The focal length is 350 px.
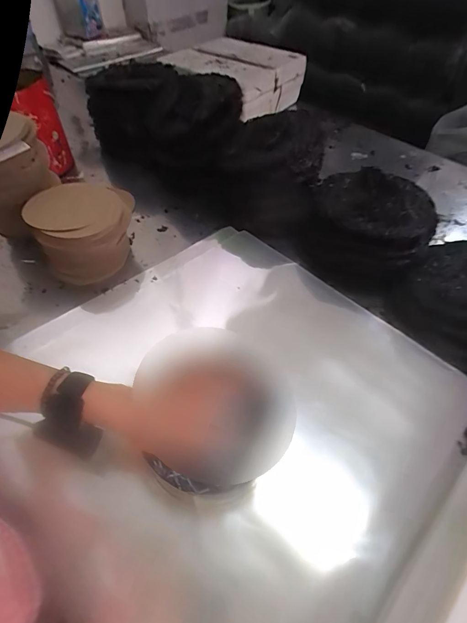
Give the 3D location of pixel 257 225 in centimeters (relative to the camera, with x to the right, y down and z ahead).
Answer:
(4.7, -16.8, 68.7)

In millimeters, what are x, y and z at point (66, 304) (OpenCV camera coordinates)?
(-284, -12, 599)

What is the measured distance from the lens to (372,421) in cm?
49.0

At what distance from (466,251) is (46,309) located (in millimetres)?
712

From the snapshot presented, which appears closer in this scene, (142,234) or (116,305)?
(116,305)

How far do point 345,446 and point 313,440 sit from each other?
0.144 ft

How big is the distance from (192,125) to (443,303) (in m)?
0.565

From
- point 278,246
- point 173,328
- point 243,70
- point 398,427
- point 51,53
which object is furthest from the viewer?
point 51,53

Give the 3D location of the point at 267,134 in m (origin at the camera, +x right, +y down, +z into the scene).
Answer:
(0.067, -0.342, 0.681)

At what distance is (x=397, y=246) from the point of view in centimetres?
55.8

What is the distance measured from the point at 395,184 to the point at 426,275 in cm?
17.7

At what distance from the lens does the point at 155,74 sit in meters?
0.852

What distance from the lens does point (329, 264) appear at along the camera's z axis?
2.058 ft

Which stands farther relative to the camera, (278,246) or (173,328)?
(278,246)

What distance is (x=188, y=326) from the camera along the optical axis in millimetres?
605

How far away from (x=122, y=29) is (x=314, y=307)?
61.69 inches

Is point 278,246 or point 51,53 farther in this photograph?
point 51,53

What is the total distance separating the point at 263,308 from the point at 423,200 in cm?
33.0

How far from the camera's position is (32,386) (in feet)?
1.180

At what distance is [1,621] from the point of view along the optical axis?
21.2cm

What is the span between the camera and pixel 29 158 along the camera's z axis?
0.622 metres

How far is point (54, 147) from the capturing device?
2.569 ft

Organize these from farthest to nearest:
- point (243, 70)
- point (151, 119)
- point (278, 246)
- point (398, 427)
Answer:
point (243, 70) > point (151, 119) > point (278, 246) > point (398, 427)
